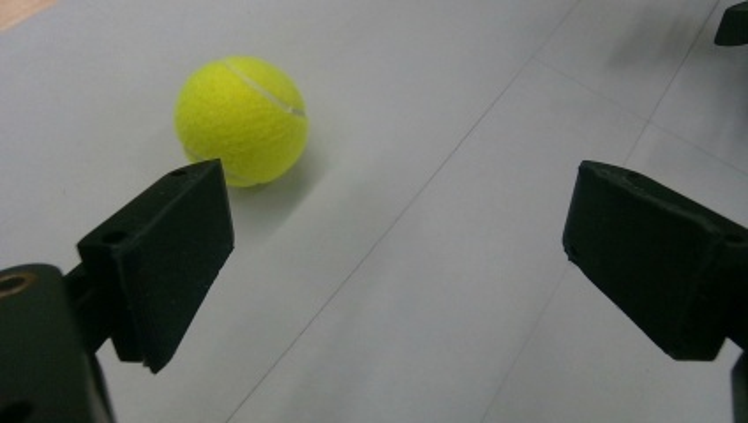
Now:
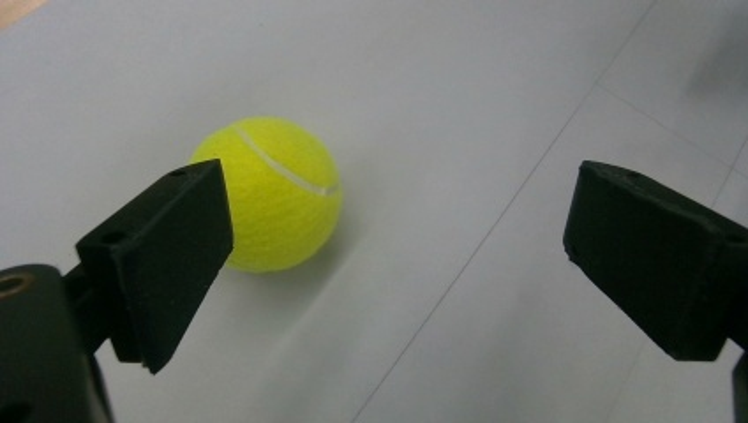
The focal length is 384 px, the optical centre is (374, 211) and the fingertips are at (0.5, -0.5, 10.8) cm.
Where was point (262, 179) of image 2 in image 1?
[238, 90]
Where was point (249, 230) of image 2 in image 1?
[227, 131]
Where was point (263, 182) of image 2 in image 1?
[239, 92]
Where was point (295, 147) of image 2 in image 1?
[267, 73]
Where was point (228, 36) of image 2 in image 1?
[220, 21]
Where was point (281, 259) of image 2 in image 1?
[254, 163]
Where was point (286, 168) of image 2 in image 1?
[259, 84]
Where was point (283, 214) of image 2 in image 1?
[255, 119]
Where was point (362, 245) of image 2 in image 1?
[329, 177]
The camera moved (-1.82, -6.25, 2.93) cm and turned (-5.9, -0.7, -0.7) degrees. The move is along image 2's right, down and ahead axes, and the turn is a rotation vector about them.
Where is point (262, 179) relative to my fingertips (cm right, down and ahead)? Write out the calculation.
Same point in image 1: (238, 90)
Lens distortion: small
With the camera's turn undone = (238, 90) rotated by (5.9, 0.7, 0.7) degrees = (240, 44)
Disparity in y = 44 - 179 = -135 px
Pixels from centre = 44 - 211 = -167 px
Depth = (focal length * move down - pixels from centre * move ahead) / disparity = (384 * (-6.25) - (-167) * 2.93) / (-135) = (-2400 - (-489.31)) / (-135) = -1910.69 / (-135) = 14.2 cm
Right of the camera = (x - centre x) * depth / focal length = (262 - 374) * 14.2 / 384 = -4.1 cm
Down from the camera = (y - centre y) * depth / focal length = (179 - 211) * 14.2 / 384 = -1.2 cm
From the fingertips = (right, down, depth) - fingertips = (-4.1, -1.2, 14.2) - (0.5, -0.5, 10.8) = (-4.6, -0.7, 3.4) cm
Would the fingertips close on that exact spot? no
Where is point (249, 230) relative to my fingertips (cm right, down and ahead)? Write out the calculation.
Same point in image 1: (227, 131)
Lens distortion: small
With the camera's turn undone = (227, 131) rotated by (5.9, 0.7, 0.7) degrees = (230, 87)
Disparity in y = 87 - 230 = -143 px
Pixels from centre = 87 - 211 = -124 px
Depth = (focal length * move down - pixels from centre * move ahead) / disparity = (384 * (-6.25) - (-124) * 2.93) / (-143) = (-2400 - (-363.32)) / (-143) = -2036.68 / (-143) = 14.2 cm
Right of the camera = (x - centre x) * depth / focal length = (249 - 374) * 14.2 / 384 = -4.6 cm
Down from the camera = (y - centre y) * depth / focal length = (230 - 211) * 14.2 / 384 = 0.7 cm
From the fingertips = (right, down, depth) - fingertips = (-4.6, 0.7, 14.2) - (0.5, -0.5, 10.8) = (-5.1, 1.2, 3.4) cm
Would the fingertips close on that exact spot? no
